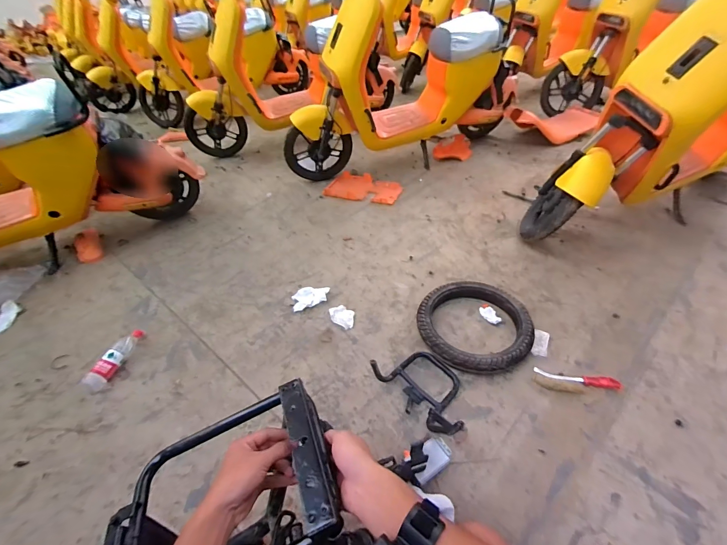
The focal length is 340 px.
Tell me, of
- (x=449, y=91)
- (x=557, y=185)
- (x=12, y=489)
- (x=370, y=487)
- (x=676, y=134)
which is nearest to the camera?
(x=370, y=487)

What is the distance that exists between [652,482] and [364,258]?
1.060 m

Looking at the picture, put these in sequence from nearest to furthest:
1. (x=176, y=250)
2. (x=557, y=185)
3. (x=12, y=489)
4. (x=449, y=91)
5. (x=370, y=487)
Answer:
(x=370, y=487), (x=12, y=489), (x=557, y=185), (x=176, y=250), (x=449, y=91)

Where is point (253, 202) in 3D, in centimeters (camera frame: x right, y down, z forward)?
(-54.6, -34.7, 169.6)

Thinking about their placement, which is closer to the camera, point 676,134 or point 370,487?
point 370,487

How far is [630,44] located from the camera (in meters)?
1.979

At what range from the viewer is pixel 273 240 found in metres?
1.580

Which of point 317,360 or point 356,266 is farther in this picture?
point 356,266

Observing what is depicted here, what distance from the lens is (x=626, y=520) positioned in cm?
76.2

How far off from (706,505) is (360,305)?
0.997m

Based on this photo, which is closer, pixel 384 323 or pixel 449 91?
pixel 384 323

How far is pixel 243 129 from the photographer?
200.9 cm

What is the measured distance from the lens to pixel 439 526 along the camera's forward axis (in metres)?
0.350

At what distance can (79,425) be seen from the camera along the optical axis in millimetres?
917

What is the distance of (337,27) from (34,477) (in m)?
1.756

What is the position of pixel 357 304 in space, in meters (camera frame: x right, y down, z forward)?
(-0.023, 0.116, 1.242)

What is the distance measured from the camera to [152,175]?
1.398 m

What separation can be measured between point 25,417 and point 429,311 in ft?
3.987

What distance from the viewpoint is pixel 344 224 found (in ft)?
5.242

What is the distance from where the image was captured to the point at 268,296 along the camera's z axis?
1.262m

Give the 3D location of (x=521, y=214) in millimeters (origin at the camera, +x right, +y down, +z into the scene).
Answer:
(733, -271, 1577)

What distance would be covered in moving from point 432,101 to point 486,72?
288 mm

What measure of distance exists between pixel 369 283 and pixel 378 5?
1.086 m
